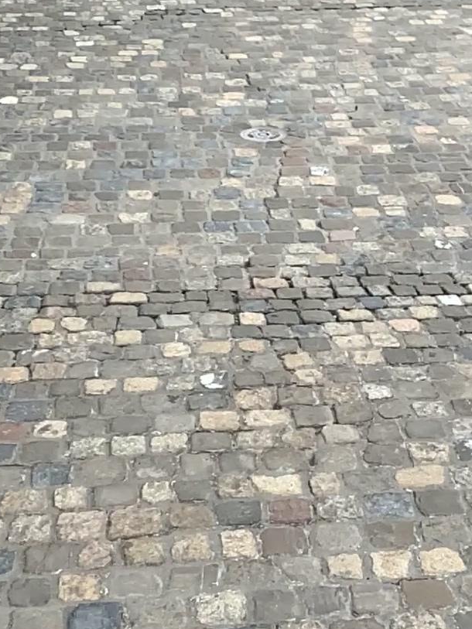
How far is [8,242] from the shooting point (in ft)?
12.9

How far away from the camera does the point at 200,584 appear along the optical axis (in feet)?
7.73

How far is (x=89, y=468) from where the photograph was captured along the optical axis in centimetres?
273

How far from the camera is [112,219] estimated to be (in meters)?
4.11

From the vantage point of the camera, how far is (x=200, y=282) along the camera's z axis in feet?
12.0

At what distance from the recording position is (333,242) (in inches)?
155

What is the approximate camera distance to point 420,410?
2.94 metres

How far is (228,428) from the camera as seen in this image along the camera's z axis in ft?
9.47

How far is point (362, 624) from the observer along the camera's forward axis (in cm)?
223
